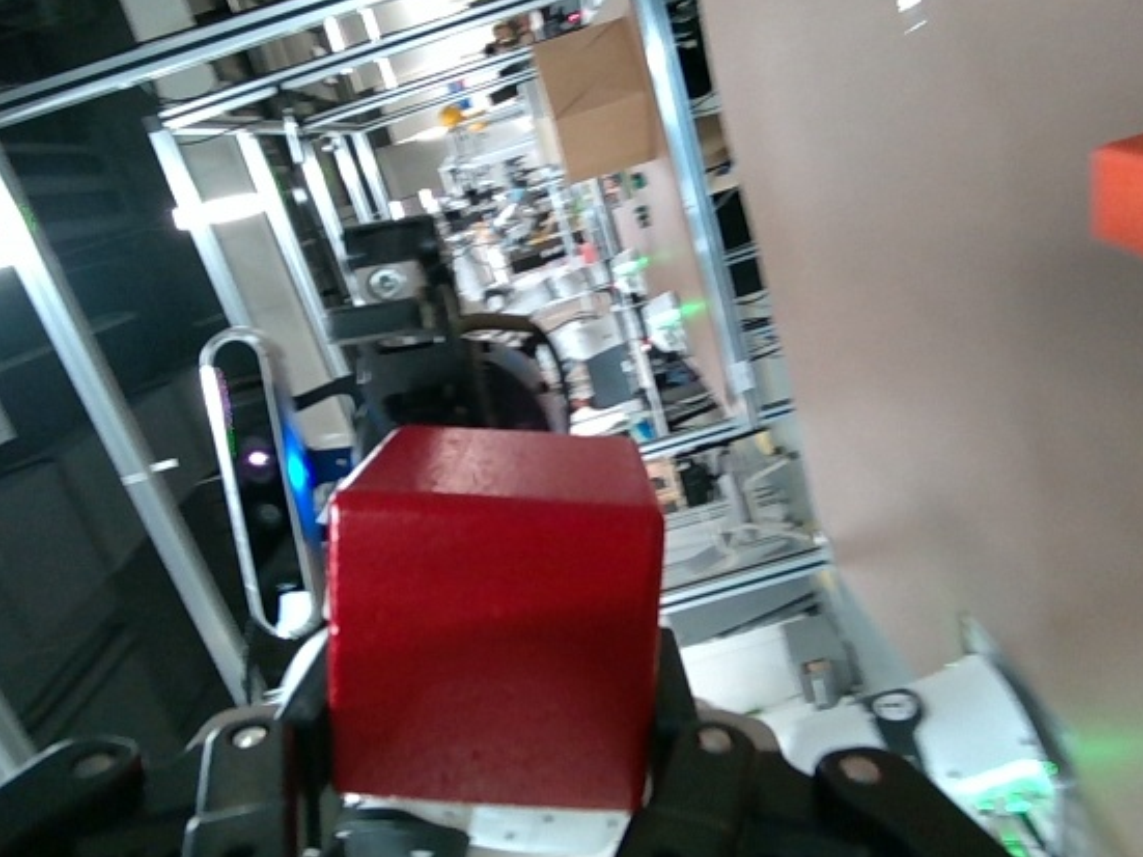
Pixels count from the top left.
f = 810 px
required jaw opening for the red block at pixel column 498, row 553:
2.0in
